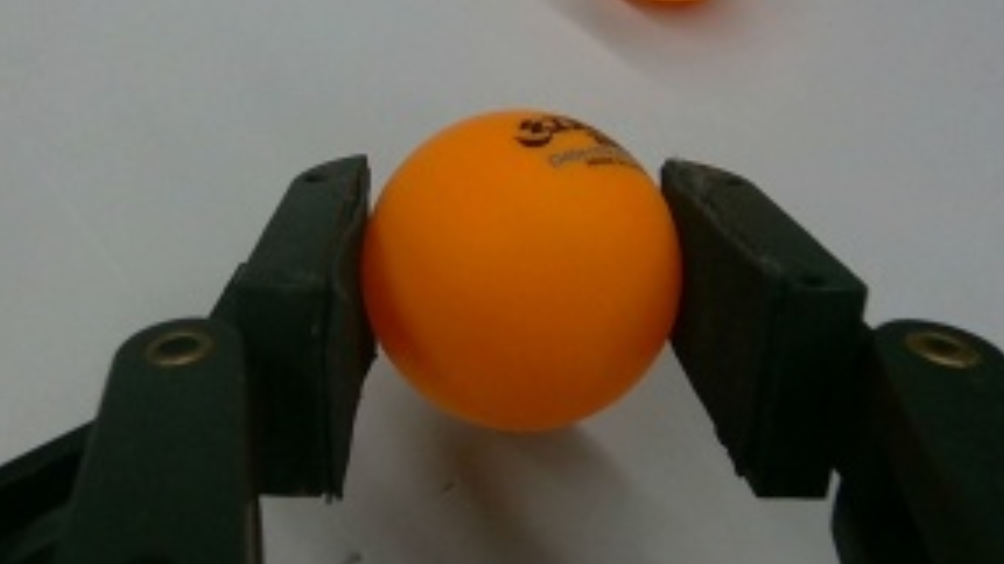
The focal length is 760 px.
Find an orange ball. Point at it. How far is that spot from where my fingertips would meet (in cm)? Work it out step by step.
Where the fingertips would meet: pixel (513, 232), depth ≈ 11.2 cm
Orange ball: pixel (519, 246), depth ≈ 6.9 cm
Forward = object depth − fingertip depth = 6.9 − 11.2 = -4.3 cm
Right of the fingertips ≈ -0.3 cm
Down from the fingertips ≈ -0.2 cm
Straight-line distance = √(forward² + right² + down²) = √((-4.3)² + (-0.3)² + (-0.2)²) = 4.3 cm
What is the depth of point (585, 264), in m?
0.07
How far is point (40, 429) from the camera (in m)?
0.12
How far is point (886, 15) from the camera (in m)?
0.19
